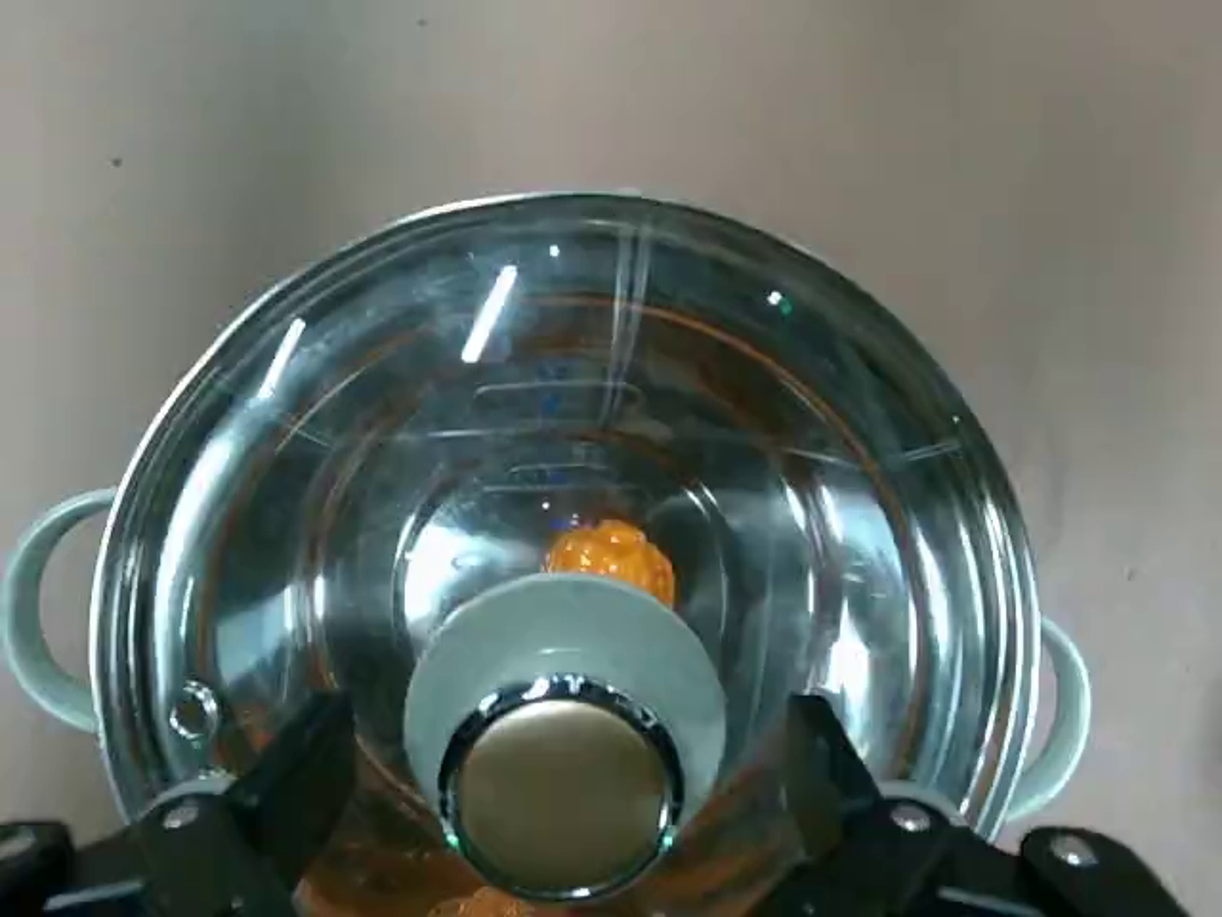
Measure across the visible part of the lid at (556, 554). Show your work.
Physical span ≈ 23.6 cm
Endpoints: (102, 554), (1026, 554)
Apparent span = 1026 - 102 = 924 px
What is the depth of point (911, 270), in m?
0.329
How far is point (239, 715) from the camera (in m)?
0.208
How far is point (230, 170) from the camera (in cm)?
31.1
